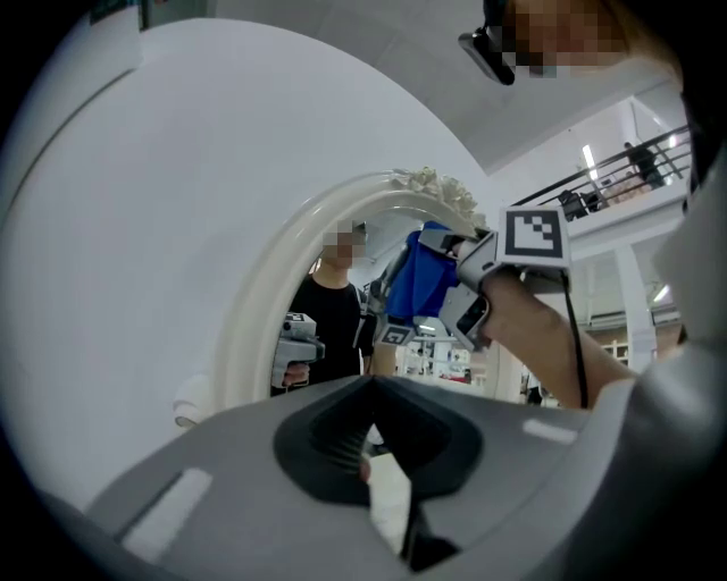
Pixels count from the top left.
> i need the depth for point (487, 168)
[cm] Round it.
Looks like 259 centimeters.
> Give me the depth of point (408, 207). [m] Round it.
Close to 0.27 meters.
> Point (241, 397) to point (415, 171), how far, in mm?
Around 368 millimeters, point to point.
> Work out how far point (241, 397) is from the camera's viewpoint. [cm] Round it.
Roughly 11 centimeters from the viewpoint.
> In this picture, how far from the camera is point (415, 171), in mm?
Around 247 millimeters.
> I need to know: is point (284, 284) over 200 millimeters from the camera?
No
